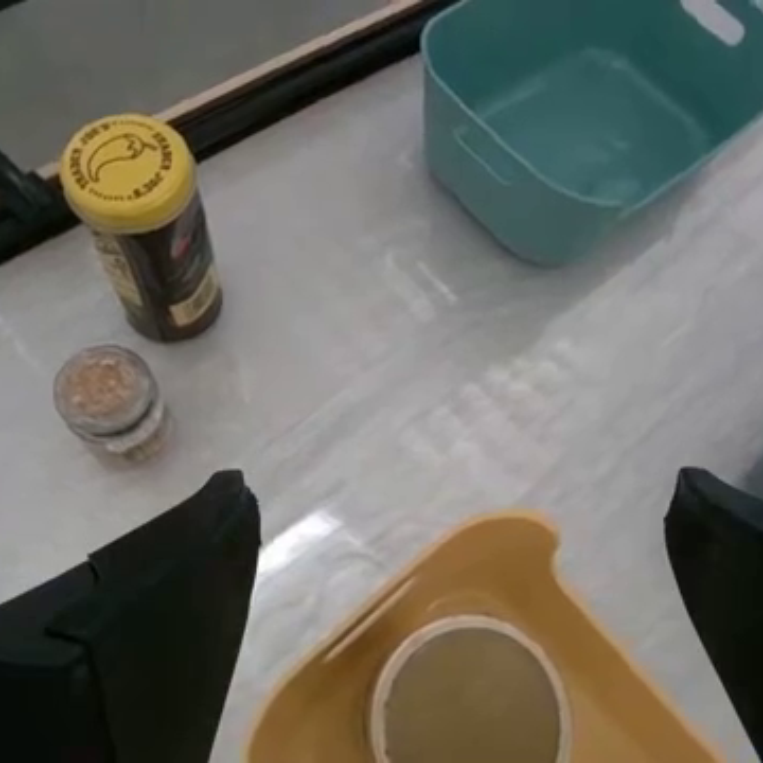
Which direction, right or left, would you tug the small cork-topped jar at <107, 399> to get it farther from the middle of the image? left
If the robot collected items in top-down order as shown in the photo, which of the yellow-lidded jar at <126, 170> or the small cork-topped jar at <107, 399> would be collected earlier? the yellow-lidded jar
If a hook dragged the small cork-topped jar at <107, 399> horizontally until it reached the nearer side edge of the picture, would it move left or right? left
